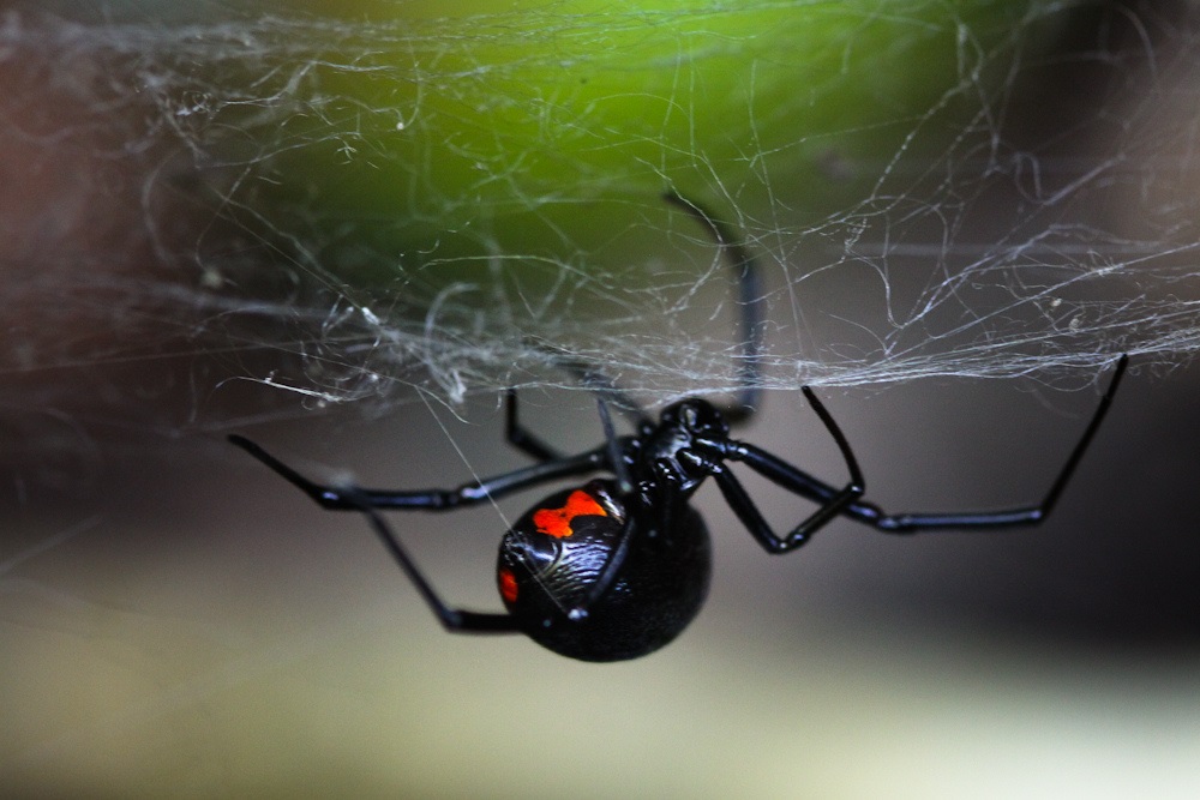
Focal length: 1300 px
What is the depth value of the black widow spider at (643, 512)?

5.9cm

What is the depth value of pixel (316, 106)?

5.8cm

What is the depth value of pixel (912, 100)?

7.9cm

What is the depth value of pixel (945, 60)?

7.8cm

